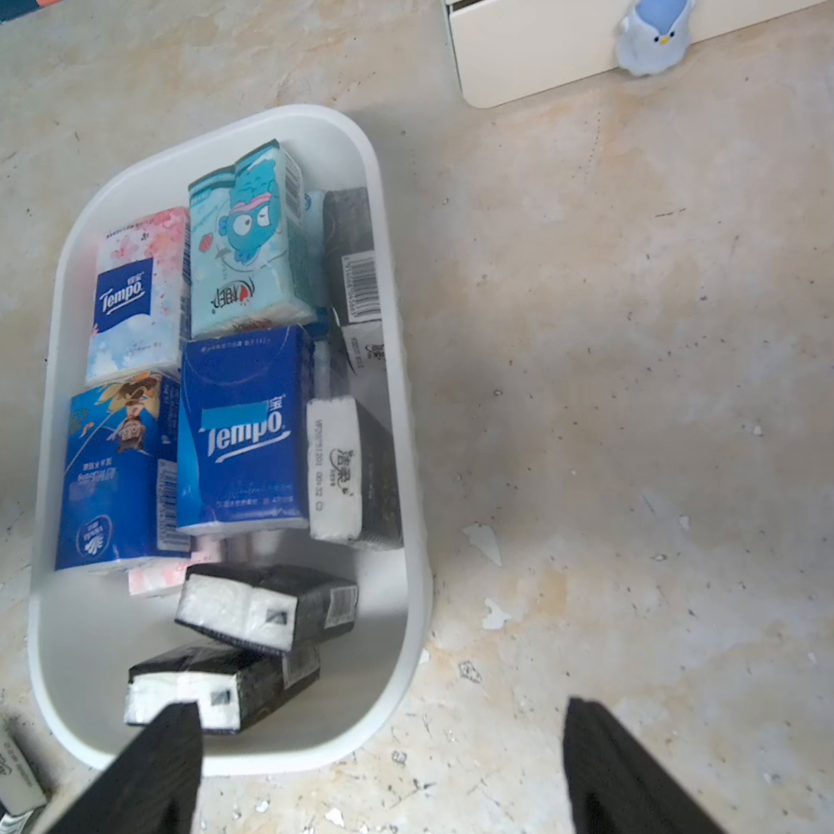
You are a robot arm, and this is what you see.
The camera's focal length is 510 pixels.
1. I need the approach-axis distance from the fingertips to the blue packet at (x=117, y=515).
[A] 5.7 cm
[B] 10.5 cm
B
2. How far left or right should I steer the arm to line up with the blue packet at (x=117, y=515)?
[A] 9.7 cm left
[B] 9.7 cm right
A
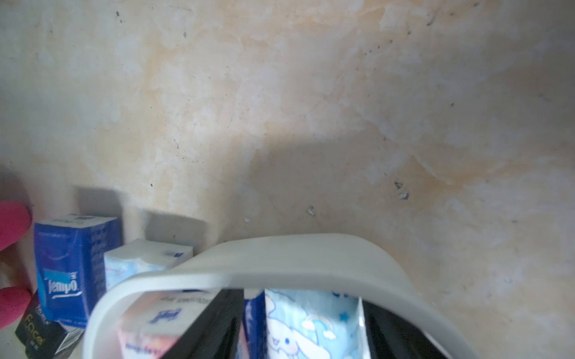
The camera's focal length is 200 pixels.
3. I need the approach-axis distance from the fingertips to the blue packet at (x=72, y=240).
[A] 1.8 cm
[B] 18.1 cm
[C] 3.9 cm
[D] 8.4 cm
C
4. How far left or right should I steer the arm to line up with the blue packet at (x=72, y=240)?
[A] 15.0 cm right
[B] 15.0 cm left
B
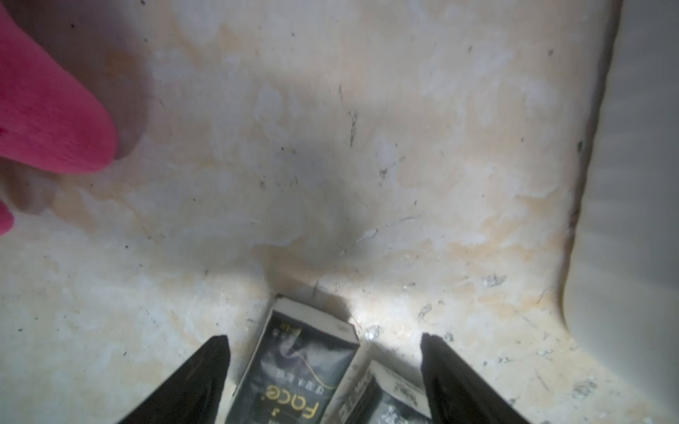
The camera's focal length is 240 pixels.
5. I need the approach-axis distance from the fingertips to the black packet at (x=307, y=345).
1.2 cm
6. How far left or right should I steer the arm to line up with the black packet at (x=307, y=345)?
1.0 cm left
